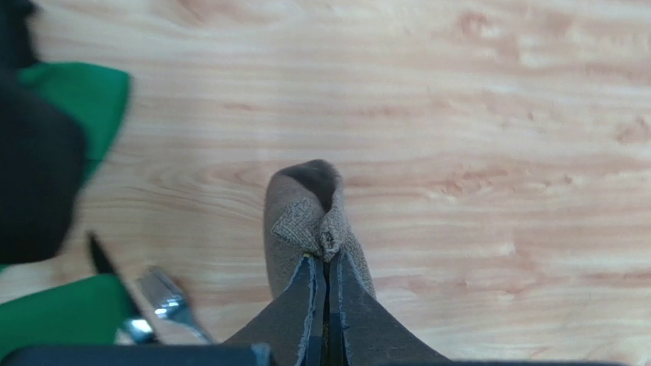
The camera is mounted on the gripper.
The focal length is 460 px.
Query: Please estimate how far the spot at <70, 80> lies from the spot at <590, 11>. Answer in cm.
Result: It's about 61.4 centimetres.
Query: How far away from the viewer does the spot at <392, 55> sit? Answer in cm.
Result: 51.8 centimetres.
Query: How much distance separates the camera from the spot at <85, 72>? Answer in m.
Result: Estimated at 0.404 metres.
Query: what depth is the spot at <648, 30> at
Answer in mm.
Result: Somewhere near 622 millimetres.
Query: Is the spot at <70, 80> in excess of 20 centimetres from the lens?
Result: yes
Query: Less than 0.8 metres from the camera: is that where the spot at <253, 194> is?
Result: yes
